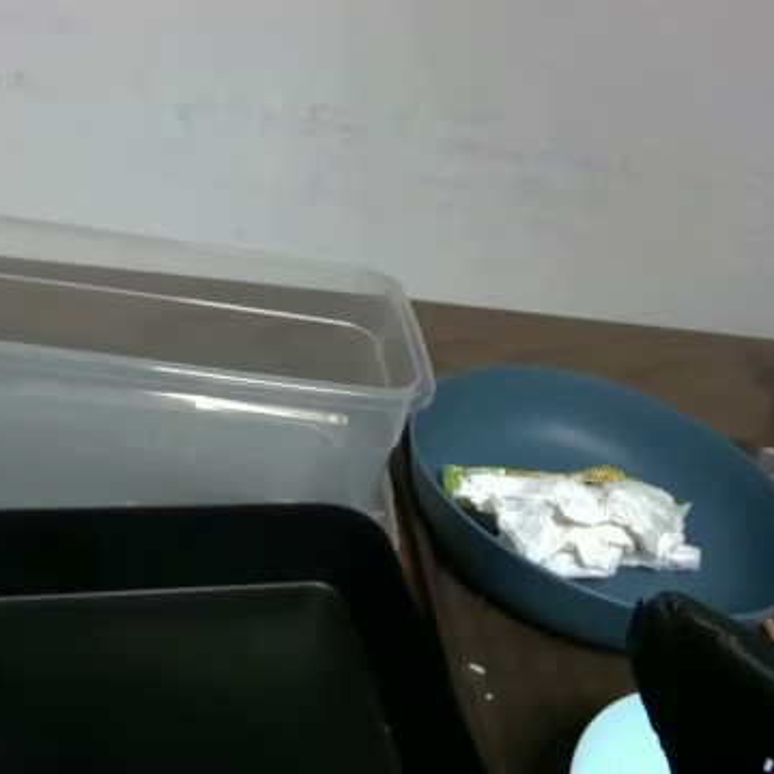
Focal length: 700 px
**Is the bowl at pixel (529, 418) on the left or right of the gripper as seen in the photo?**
right

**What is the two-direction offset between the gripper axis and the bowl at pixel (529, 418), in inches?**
right by 5.6, then down by 5.4

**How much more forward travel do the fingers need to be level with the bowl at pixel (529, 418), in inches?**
12.4

